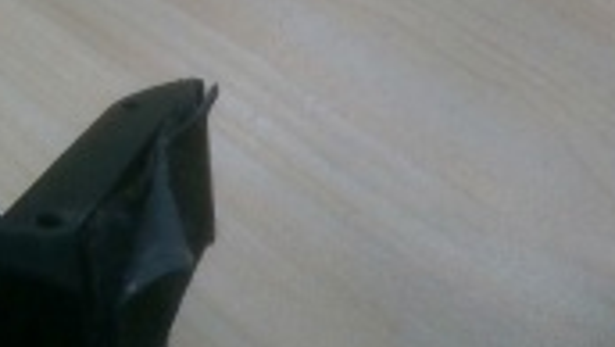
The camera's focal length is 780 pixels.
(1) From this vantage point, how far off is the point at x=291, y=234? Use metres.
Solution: 0.143 metres.
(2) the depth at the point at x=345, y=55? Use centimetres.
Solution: 15.7 centimetres.
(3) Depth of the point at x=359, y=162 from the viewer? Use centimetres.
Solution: 14.6 centimetres.
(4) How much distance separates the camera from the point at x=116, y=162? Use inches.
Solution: 3.0 inches.
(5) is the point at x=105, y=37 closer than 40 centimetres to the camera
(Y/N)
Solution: Y.
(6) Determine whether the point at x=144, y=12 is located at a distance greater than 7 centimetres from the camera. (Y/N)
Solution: Y.
